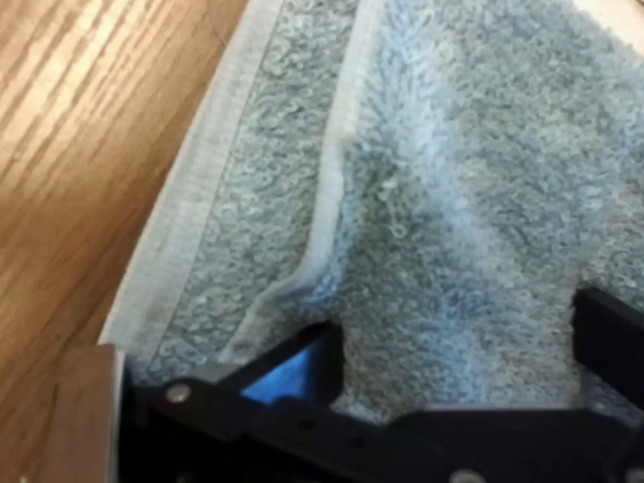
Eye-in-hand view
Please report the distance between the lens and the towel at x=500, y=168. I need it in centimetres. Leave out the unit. 13.3
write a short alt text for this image a folded grey-blue towel lies on a wooden surface, with black gripper parts along the bottom of the view.
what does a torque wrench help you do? it lets you tighten a bolt or nut to a specific torque so it isn't too loose or too tight.
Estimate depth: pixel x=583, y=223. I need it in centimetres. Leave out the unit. 13.4
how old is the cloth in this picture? i can't tell how old it is from a photo.
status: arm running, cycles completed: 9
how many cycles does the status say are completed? 9 cycles
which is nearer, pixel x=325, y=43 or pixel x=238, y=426 pixel x=238, y=426
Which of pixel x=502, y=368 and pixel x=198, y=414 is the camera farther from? pixel x=502, y=368
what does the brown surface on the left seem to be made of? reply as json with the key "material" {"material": "wood"}
